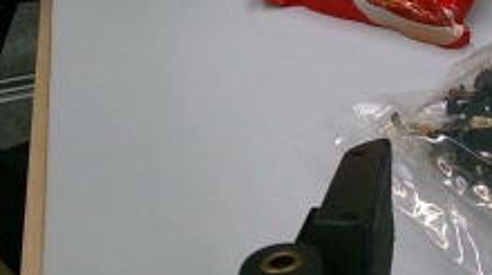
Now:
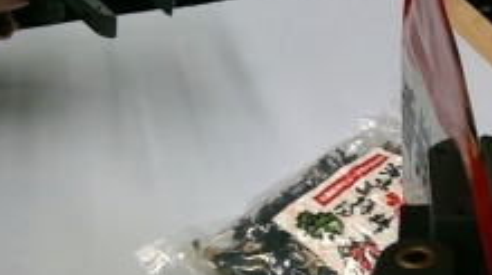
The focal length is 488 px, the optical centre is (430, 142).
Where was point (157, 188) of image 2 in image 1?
[313, 56]
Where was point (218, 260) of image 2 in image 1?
[436, 137]
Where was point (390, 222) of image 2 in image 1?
out of view
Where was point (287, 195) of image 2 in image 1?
out of view
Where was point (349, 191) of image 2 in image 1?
out of view
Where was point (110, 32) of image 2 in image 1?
out of view
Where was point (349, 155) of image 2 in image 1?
out of view
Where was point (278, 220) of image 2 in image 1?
out of view
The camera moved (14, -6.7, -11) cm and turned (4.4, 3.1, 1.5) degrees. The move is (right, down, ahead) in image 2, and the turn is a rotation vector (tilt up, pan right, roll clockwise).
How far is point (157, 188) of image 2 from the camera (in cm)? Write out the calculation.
In image 1: (313, 56)
Lens distortion: small
With the camera's turn undone = (313, 56) rotated by (-4.4, -3.1, -1.5) degrees = (284, 97)
Shift in x = 284 - 157 = 127 px
Pixels from centre = 284 - 430 = -146 px
Depth = (focal length * move right - pixels from centre * move ahead) / shift = (488 * 14 - (-146) * (-11)) / 127 = (6832 - 1606) / 127 = 5226 / 127 = 41.1 cm
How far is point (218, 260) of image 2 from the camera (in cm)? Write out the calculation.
In image 1: (436, 137)
Lens distortion: small
With the camera's turn undone = (436, 137) rotated by (-4.4, -3.1, -1.5) degrees = (410, 175)
Shift in x = 410 - 218 = 192 px
Pixels from centre = 410 - 430 = -20 px
Depth = (focal length * move right - pixels from centre * move ahead) / shift = (488 * 14 - (-20) * (-11)) / 192 = (6832 - 220) / 192 = 6612 / 192 = 34.4 cm
